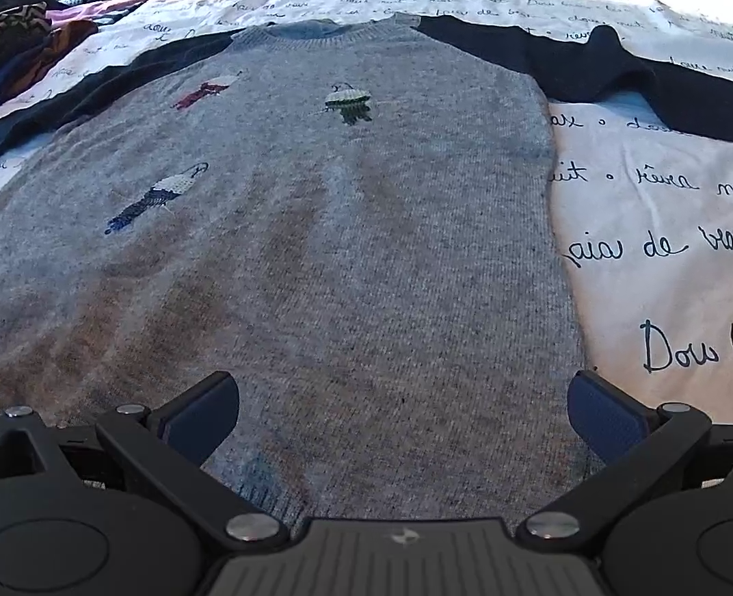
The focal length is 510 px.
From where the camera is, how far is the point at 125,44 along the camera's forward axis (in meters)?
0.590

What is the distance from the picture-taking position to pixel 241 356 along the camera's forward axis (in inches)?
8.23

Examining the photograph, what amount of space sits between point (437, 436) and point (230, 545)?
12.4cm

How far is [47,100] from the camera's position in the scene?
1.617 ft

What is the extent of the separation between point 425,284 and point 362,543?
17.6 cm

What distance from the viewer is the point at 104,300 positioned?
0.238 meters

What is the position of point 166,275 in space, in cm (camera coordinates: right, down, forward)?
(-10.1, -1.0, 24.6)

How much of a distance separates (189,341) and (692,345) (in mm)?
216

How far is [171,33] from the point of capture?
1.836ft

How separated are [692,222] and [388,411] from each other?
7.64 inches

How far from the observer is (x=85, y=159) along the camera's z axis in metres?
0.360

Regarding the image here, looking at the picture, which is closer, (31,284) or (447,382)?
(447,382)

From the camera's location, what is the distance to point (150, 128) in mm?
385

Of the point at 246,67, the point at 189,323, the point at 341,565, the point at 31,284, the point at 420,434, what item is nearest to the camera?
the point at 341,565

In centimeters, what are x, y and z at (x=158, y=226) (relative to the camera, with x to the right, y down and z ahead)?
(-12.1, -3.9, 27.9)

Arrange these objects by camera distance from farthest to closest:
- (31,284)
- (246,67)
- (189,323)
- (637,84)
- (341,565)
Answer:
1. (246,67)
2. (637,84)
3. (31,284)
4. (189,323)
5. (341,565)

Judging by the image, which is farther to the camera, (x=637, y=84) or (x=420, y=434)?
(x=637, y=84)

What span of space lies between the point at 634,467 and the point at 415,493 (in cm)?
10.0

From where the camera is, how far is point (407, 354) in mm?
200

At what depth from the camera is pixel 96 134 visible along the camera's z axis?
0.390 meters

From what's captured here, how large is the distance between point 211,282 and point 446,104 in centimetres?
21.4

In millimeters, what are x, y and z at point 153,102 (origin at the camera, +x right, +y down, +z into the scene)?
(-203, -178, 426)

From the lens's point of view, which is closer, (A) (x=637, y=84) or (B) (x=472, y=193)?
(B) (x=472, y=193)
